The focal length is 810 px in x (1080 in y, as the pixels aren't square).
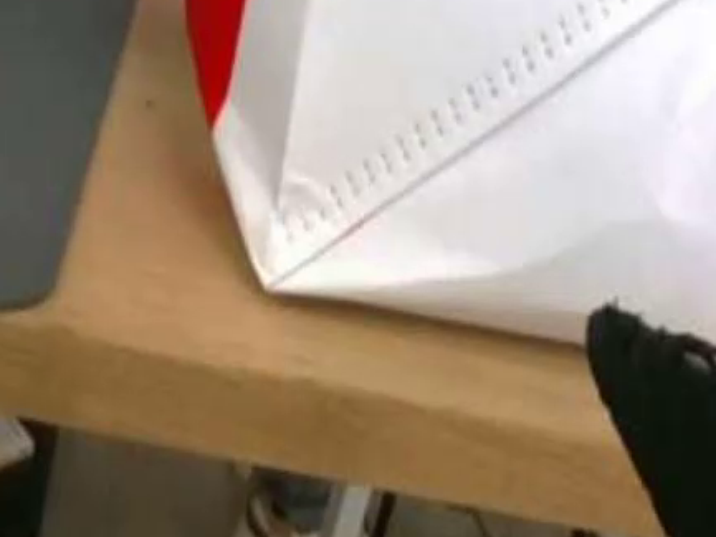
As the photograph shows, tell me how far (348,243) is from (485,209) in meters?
0.04

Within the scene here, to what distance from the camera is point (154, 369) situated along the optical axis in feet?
0.63

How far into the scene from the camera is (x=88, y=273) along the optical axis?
208 mm

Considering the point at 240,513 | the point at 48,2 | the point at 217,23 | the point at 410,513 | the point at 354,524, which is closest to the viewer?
the point at 217,23

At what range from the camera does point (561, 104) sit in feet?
0.73

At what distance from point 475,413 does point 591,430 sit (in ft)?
0.11

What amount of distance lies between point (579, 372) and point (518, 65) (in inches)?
2.88

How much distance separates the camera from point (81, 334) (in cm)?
18.6

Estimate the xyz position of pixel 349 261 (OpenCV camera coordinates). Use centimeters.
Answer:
(-0.3, -0.1, 22.7)

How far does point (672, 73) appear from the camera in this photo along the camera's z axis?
22.5 centimetres

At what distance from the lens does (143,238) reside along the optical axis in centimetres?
23.1

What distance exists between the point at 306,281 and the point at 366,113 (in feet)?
0.12

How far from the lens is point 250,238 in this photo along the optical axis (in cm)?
22.7

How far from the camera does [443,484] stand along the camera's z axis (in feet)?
0.72

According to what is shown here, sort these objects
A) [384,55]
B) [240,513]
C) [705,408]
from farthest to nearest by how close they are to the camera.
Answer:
[240,513]
[384,55]
[705,408]

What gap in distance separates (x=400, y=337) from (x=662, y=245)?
7.3 centimetres

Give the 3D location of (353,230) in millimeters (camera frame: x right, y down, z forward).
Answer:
(-2, -8, 225)

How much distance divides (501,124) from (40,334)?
12.6 cm

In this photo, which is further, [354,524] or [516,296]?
[354,524]

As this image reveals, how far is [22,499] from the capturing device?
1124 mm

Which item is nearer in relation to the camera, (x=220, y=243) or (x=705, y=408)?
(x=705, y=408)

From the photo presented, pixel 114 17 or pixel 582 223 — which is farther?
pixel 114 17

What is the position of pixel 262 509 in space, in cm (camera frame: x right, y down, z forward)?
(-15.5, 29.0, 126.6)
